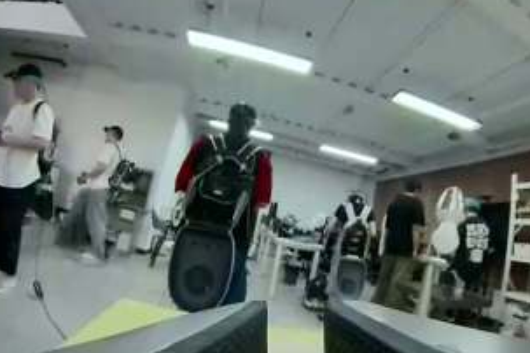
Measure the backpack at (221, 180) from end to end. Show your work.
True size ≈ 40.7 cm
Endpoints: (211, 222), (229, 151)
Size in pixels = √((229 - 211)² + (222 - 151)²) = 73 px
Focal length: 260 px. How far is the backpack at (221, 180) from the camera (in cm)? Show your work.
Distance = focal length × true size / size in pixels = 260 × 40.7 / 73 = 145.0 cm
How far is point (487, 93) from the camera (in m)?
2.781
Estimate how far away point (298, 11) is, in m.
2.268
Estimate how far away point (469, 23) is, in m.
1.906
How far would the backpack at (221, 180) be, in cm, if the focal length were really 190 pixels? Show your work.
Distance = focal length × true size / size in pixels = 190 × 40.7 / 73 = 105.9 cm
